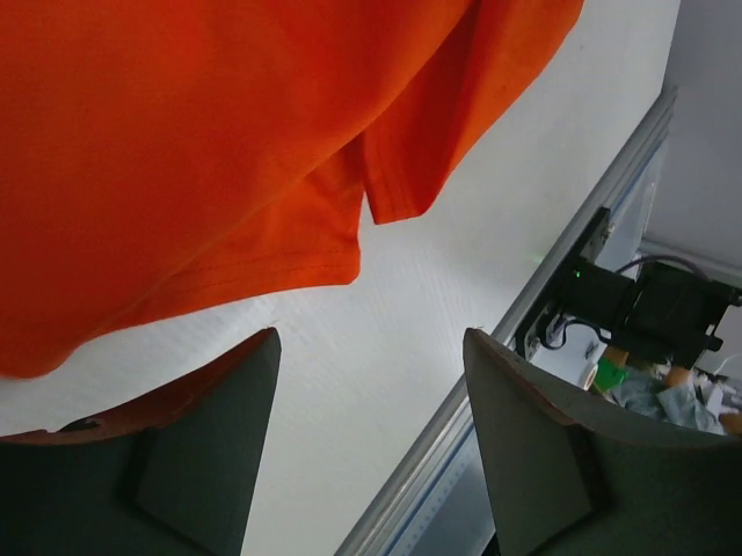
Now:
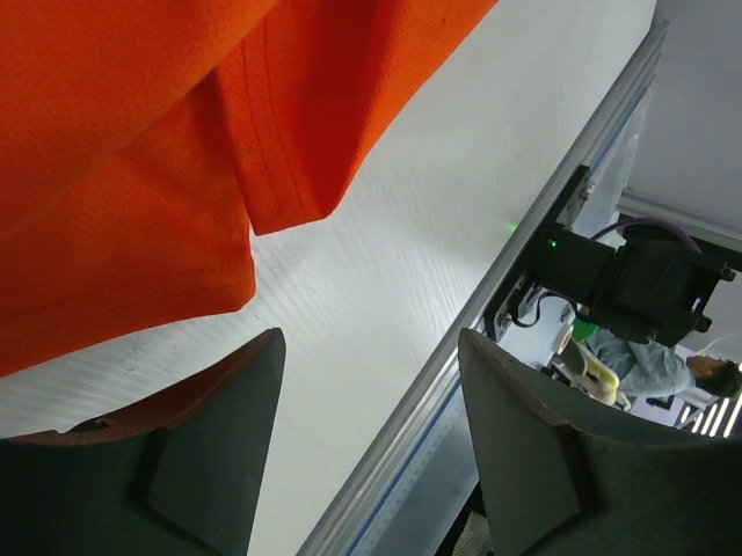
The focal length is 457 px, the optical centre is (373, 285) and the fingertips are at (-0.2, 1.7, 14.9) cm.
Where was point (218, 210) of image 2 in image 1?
[343, 210]
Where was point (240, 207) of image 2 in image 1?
[358, 208]
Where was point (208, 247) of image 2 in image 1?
[334, 235]
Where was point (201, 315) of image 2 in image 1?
[323, 283]
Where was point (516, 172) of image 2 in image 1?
[544, 208]
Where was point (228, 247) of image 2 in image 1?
[346, 236]
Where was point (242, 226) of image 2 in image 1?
[356, 223]
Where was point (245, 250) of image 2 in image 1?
[355, 240]
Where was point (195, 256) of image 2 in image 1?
[327, 241]
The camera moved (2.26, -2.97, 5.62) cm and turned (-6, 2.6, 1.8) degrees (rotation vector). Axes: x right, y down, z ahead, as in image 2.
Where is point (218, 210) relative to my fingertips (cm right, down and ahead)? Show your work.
In image 1: (343, 210)
Lens distortion: small
Corrected for the turn = (343, 210) rotated by (6, -2.6, -1.8) degrees = (318, 161)
Shift in x = 318 − 218 = 100 px
Pixels from centre = 318 − 373 = -55 px
Depth = (focal length × move right − pixels from centre × move ahead) ÷ shift = (457 × 2.26 − (-55) × 5.62) ÷ 100 = (1032.82 − (-309.1)) ÷ 100 = 1341.92 ÷ 100 = 13.4 cm
Right of the camera = (x − centre x) × depth ÷ focal length = (218 − 373) × 13.4 ÷ 457 = -4.5 cm
Down from the camera = (y − centre y) × depth ÷ focal length = (210 − 285) × 13.4 ÷ 457 = -2.2 cm
Offset = (right, down, depth) − fingertips = (-4.5, -2.2, 13.4) − (-0.2, 1.7, 14.9) = (-4.3, -3.9, -1.5) cm
Would closing now pinch that exact spot? no
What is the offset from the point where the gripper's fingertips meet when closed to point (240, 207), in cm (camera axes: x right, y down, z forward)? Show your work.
In image 1: (358, 208)
Lens distortion: small
Corrected for the turn = (358, 208) rotated by (6, -2.6, -1.8) degrees = (333, 158)
Shift in x = 333 − 240 = 93 px
Pixels from centre = 333 − 373 = -40 px
Depth = (focal length × move right − pixels from centre × move ahead) ÷ shift = (457 × 2.26 − (-40) × 5.62) ÷ 93 = (1032.82 − (-224.8)) ÷ 93 = 1257.62 ÷ 93 = 13.5 cm
Right of the camera = (x − centre x) × depth ÷ focal length = (240 − 373) × 13.5 ÷ 457 = -3.9 cm
Down from the camera = (y − centre y) × depth ÷ focal length = (207 − 285) × 13.5 ÷ 457 = -2.3 cm
Offset = (right, down, depth) − fingertips = (-3.9, -2.3, 13.5) − (-0.2, 1.7, 14.9) = (-3.7, -4.0, -1.4) cm
Would closing now pinch that exact spot? no
